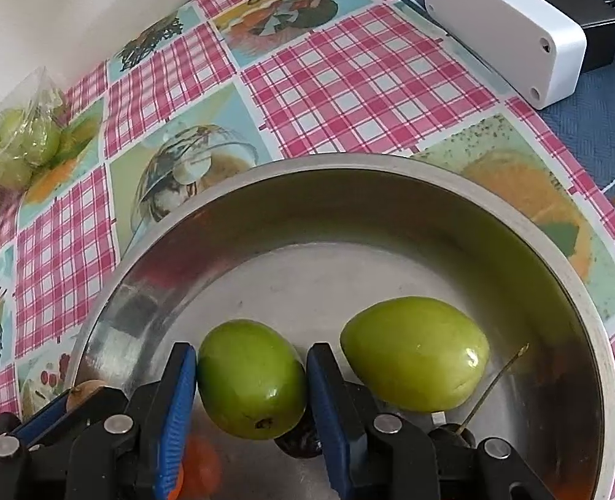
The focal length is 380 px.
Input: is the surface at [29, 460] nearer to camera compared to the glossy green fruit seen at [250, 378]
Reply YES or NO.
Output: YES
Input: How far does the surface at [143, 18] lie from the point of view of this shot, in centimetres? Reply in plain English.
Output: Seen from the camera, the surface at [143, 18] lies at a depth of 34.0 cm.
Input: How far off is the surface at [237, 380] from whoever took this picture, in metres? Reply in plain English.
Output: The surface at [237, 380] appears at a camera distance of 0.109 m.
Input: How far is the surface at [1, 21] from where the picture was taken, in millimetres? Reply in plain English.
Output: In camera coordinates, the surface at [1, 21] has a depth of 261 mm.
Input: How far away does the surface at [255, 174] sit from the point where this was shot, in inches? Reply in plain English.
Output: The surface at [255, 174] appears at a camera distance of 6.4 in.
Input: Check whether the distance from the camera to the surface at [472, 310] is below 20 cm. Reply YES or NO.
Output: YES
